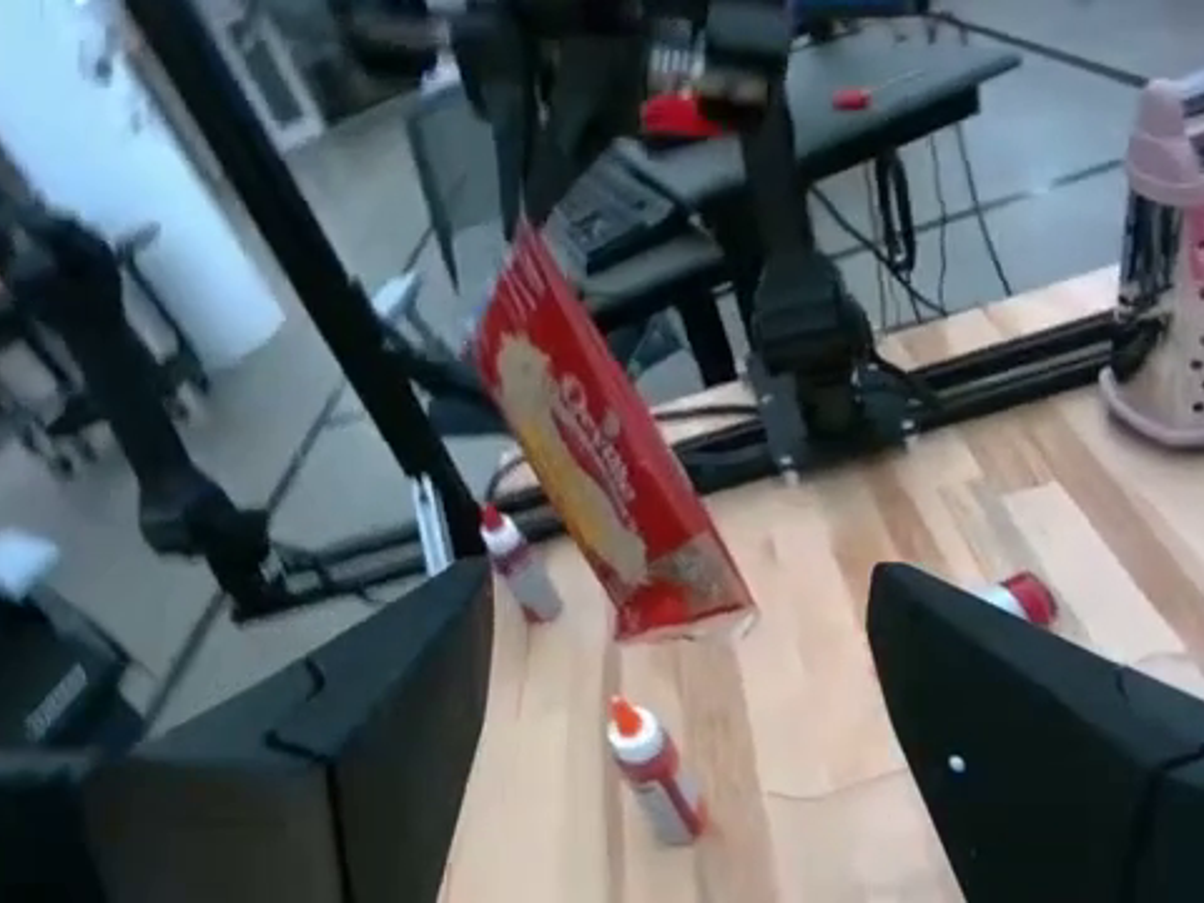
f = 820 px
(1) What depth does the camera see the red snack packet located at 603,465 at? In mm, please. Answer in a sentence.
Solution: The range from the camera to the red snack packet located at 603,465 is 314 mm.
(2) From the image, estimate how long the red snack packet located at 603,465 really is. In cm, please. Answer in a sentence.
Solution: The true length of the red snack packet located at 603,465, not its pixel size, is 15.8 cm.
